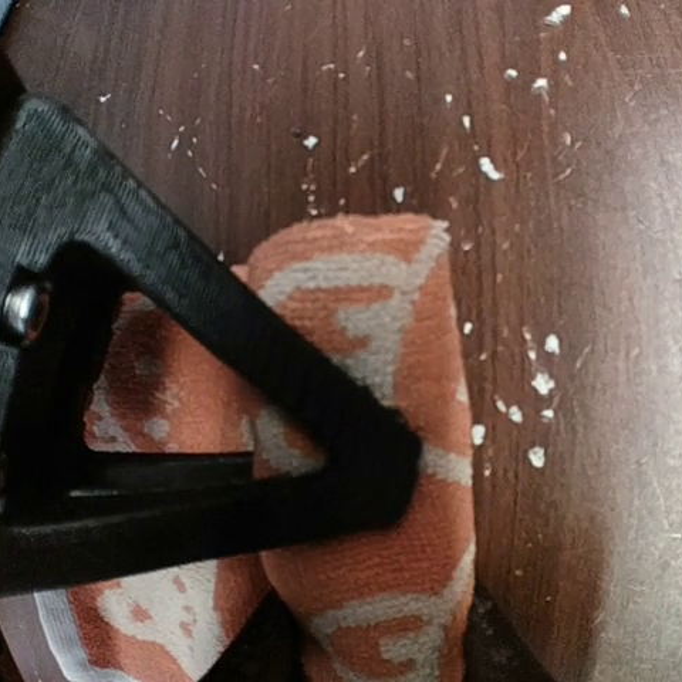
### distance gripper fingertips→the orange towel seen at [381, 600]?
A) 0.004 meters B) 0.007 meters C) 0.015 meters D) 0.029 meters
D) 0.029 meters

